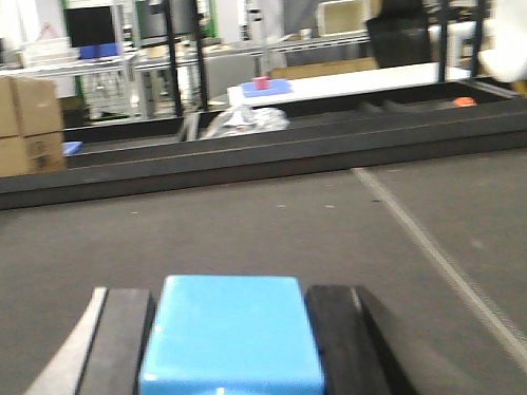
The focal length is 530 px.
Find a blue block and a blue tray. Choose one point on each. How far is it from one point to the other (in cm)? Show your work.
Blue block: at (232, 374), depth ≈ 8.2 cm
Blue tray: at (275, 89), depth ≈ 236.5 cm
Difference across the image ≈ 50.5 cm
Depth difference = 236.5 - 8.2 = 228.3 cm
Distance = sqrt(difference across the image^2 + depth difference^2) = sqrt(50.5^2 + 228.3^2) = 233.8 cm
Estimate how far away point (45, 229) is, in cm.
102.0
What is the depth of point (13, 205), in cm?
112.0
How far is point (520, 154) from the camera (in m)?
1.113
